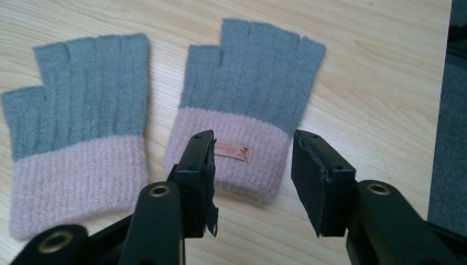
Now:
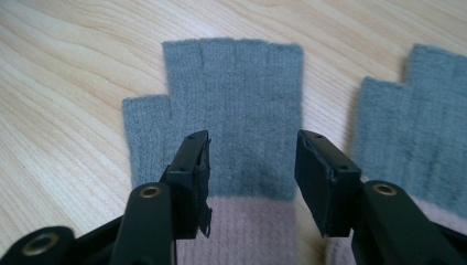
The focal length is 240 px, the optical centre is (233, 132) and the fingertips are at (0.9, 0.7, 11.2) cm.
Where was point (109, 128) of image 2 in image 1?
out of view
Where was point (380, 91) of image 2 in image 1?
[199, 52]
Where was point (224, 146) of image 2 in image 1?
[85, 108]
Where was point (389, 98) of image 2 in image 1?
[205, 55]
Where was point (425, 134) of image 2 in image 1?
[230, 73]
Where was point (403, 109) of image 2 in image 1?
[215, 61]
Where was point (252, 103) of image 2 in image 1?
[109, 78]
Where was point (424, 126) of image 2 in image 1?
[230, 69]
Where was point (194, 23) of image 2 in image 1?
[63, 32]
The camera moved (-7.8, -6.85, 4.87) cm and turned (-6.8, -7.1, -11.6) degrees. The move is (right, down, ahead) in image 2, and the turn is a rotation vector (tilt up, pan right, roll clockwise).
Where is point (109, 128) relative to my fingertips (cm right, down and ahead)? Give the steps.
Match in image 1: out of view, so can't triangulate
Estimated depth ≈ 15.2 cm
Right of the camera = (x − centre x) × depth / focal length = (109 − 233) × 15.2 / 240 = -7.9 cm
Down from the camera = (y − centre y) × depth / focal length = (128 − 132) × 15.2 / 240 = -0.3 cm
From the fingertips = (right, down, depth) − fingertips = (-7.9, -0.3, 15.2) − (0.9, 0.7, 11.2) = (-8.8, -1.0, 4.0) cm
If I closed now, would that point be between the fingertips? no
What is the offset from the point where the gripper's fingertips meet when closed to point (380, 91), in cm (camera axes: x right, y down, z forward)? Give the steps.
Match in image 1: (199, 52)
Lens distortion: small
Corrected for the turn = (199, 52) rotated by (6.8, 7.1, 11.6) degrees = (248, 17)
Parallax in x = 248 − 380 = -132 px
Pixels from centre = 248 − 233 = 15 px
Depth = (focal length × move right − pixels from centre × move ahead) / parallax = (240 × (-7.8) − 15 × 4.87) / (-132) = (-1872 − 73.05) / (-132) = -1945.05 / (-132) = 14.7 cm
Right of the camera = (x − centre x) × depth / focal length = (380 − 233) × 14.7 / 240 = 9.0 cm
Down from the camera = (y − centre y) × depth / focal length = (91 − 132) × 14.7 / 240 = -2.5 cm
From the fingertips = (right, down, depth) − fingertips = (9.0, -2.5, 14.7) − (0.9, 0.7, 11.2) = (8.1, -3.2, 3.5) cm
If I closed now, would that point be between the fingertips? no
